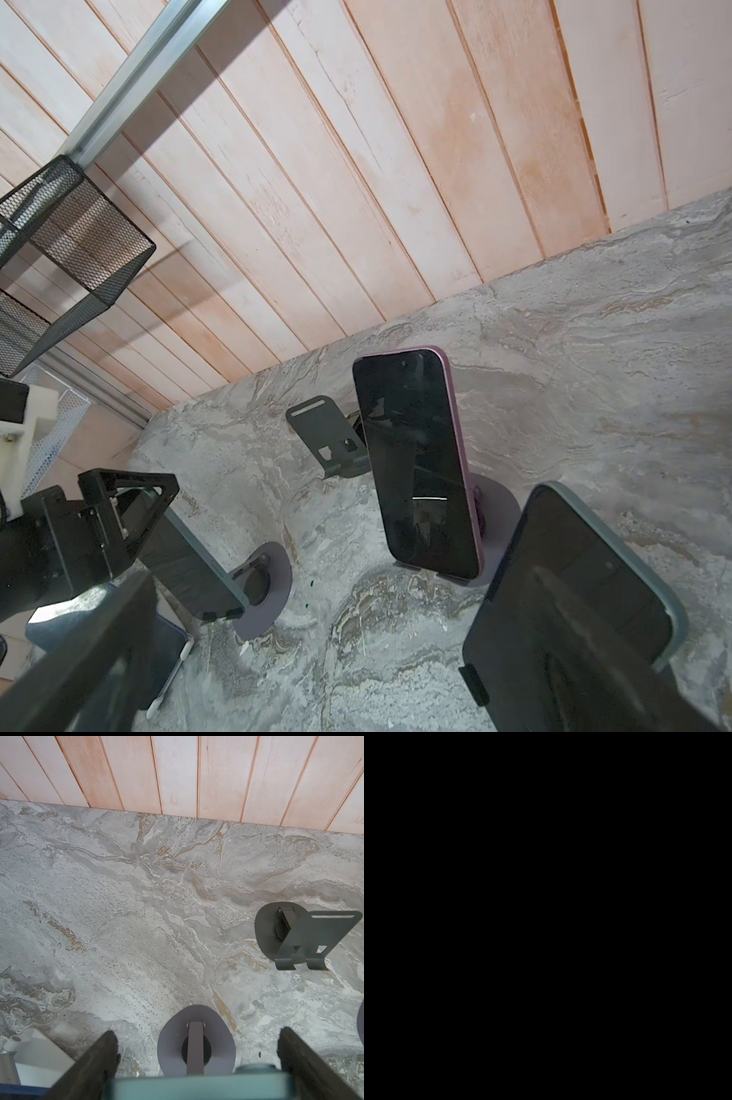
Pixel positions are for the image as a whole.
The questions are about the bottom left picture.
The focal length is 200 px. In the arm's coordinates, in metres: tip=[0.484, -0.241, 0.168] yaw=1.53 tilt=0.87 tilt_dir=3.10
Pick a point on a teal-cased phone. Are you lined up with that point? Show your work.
Teal-cased phone: at (201, 1086)
Where the gripper would land if lowered straight down: (195, 1029)
Error right in the picture ≈ 0.002 m
Error up in the picture ≈ -0.010 m
Picture right, in the arm's axes = (cos(yaw), sin(yaw)) = (cos(1.53), sin(1.53)) = (0.041, 0.999)
Picture up, in the arm's axes = (-sin(yaw), cos(yaw)) = (-0.999, 0.041)
Move = error right · picture right + error up · picture up = 0.002 · (0.041, 0.999) + (-0.010) · (-0.999, 0.041) = (0.010, 0.002) m
Target = tip + move = (0.484, -0.241) + (0.010, 0.002) = (0.494, -0.239) m
Length of the move = √(0.010² + 0.002²) = 0.010 m
Lined up (within 0.02 m)? 0.010 < 0.02, so yes
